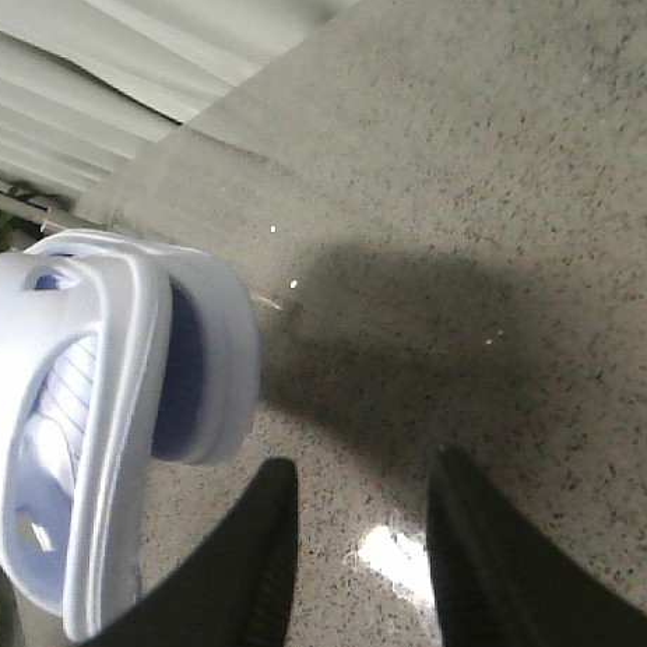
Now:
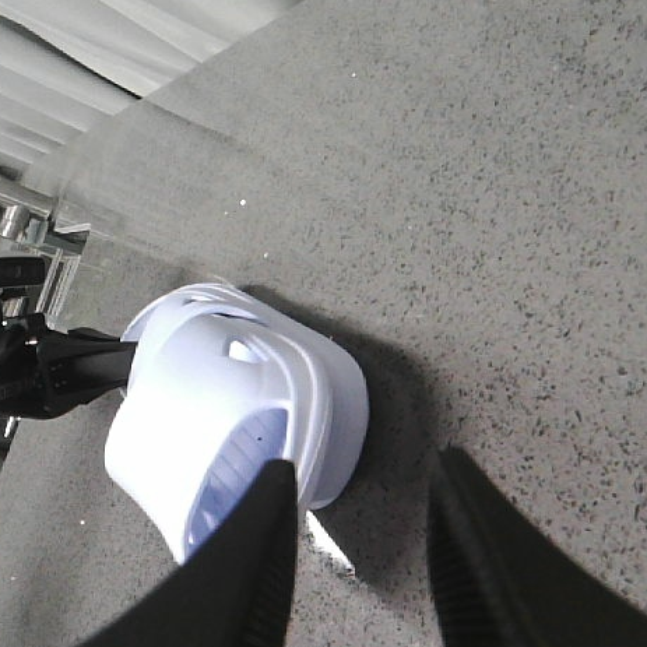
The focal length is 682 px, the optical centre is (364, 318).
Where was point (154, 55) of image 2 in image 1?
[190, 81]
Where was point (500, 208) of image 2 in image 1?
[528, 235]
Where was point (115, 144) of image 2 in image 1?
[158, 170]
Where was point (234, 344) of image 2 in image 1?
moved
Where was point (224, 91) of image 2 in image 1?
[256, 115]
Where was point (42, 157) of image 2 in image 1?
[94, 185]
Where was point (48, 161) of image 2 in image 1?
[100, 188]
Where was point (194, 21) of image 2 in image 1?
[226, 46]
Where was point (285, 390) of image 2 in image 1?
moved
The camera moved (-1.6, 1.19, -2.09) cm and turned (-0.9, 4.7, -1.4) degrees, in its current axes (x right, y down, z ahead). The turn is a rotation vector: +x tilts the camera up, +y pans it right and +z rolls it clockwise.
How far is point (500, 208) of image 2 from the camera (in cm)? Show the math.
In image 1: (528, 235)
Lens distortion: small
With the camera's turn undone = (528, 235) rotated by (0.9, -4.7, 1.4) degrees = (472, 229)
Disparity in x = 472 - 500 = -28 px
Pixels from centre = 472 - 364 = 108 px
Depth = (focal length · move right - pixels from centre · move ahead) / disparity = (682 · (-1.6) - 108 · (-2.09)) / (-28) = (-1091.2 - (-225.72)) / (-28) = -865.48 / (-28) = 30.9 cm
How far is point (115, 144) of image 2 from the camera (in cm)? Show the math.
In image 1: (158, 170)
Lens distortion: small
With the camera's turn undone = (158, 170) rotated by (0.9, -4.7, 1.4) degrees = (98, 148)
Disparity in x = 98 - 115 = -17 px
Pixels from centre = 98 - 364 = -266 px
Depth = (focal length · move right - pixels from centre · move ahead) / disparity = (682 · (-1.6) - (-266) · (-2.09)) / (-17) = (-1091.2 - 555.94) / (-17) = -1647.14 / (-17) = 96.9 cm
